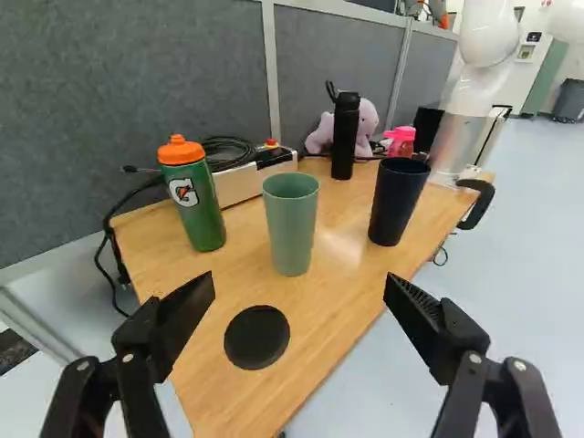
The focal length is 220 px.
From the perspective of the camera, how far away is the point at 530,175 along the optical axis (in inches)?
97.51

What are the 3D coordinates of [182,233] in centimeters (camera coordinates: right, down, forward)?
(-26.8, 1.1, 49.2)

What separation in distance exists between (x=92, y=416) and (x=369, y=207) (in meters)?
0.588

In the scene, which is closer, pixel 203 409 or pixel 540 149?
pixel 203 409

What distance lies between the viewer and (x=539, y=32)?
13.503 feet

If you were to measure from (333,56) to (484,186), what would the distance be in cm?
70.0

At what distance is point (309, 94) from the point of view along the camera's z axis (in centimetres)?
82.7

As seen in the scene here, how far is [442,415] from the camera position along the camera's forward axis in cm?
8.1

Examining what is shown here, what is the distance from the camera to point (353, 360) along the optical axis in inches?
35.18

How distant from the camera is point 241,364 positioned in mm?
277

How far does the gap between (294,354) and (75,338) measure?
0.785 meters

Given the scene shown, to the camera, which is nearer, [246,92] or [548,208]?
[246,92]

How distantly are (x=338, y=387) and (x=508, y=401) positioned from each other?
0.892 m

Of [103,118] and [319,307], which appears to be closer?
[319,307]

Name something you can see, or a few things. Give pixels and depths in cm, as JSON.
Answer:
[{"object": "green cup", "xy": [291, 223], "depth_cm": 31.8}, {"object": "flask", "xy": [345, 138], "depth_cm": 64.8}, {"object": "black disc", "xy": [255, 338], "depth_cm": 30.3}, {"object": "bottle", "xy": [193, 205], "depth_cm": 37.6}]

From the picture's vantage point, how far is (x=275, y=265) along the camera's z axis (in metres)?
0.405

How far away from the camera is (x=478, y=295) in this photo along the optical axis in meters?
1.174

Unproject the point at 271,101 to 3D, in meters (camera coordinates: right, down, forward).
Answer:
(-0.096, -0.419, 0.719)
